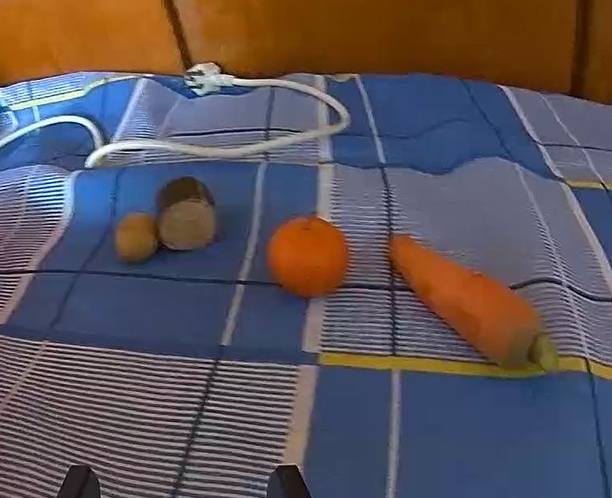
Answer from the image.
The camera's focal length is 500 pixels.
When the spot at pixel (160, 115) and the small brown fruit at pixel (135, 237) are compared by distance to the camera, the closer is the small brown fruit at pixel (135, 237).
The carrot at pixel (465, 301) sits 21.1 centimetres from the camera.
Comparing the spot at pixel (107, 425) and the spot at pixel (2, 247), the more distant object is the spot at pixel (2, 247).
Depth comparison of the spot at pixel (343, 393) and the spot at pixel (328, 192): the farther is the spot at pixel (328, 192).
